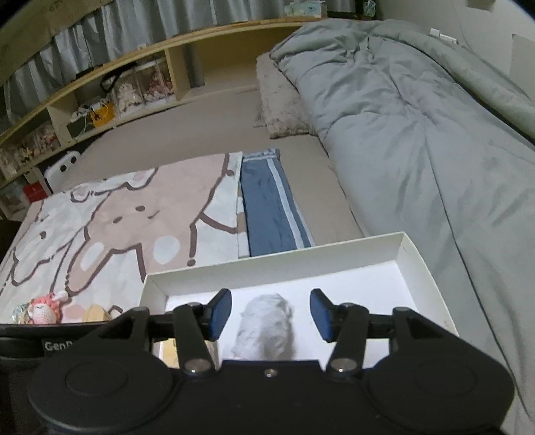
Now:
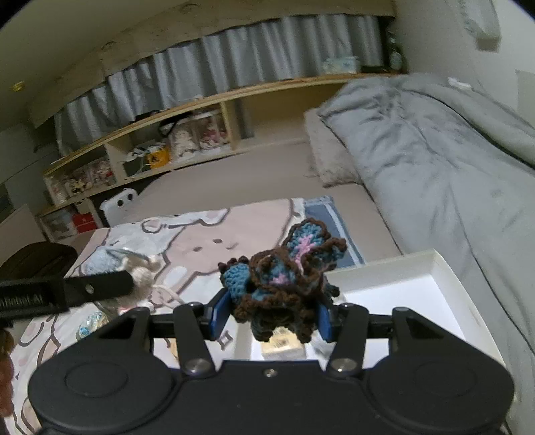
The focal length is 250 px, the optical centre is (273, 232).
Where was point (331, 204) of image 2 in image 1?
[275, 159]
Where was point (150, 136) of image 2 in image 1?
[95, 93]
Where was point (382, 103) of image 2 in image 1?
[346, 46]
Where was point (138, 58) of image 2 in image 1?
[85, 13]
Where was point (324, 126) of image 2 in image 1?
[277, 71]
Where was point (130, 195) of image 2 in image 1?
[74, 158]
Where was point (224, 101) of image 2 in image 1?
[168, 48]
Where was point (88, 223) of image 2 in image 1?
[38, 192]
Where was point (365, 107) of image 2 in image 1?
[324, 49]
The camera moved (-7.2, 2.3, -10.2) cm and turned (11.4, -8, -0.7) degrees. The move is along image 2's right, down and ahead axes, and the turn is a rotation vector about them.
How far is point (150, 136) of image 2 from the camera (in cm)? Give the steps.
In image 1: (95, 93)
Lens distortion: too large to triangulate
Estimated depth ~ 132.5 cm
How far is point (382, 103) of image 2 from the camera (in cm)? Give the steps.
In image 1: (346, 46)
Lens distortion: too large to triangulate
Estimated depth ~ 67.2 cm
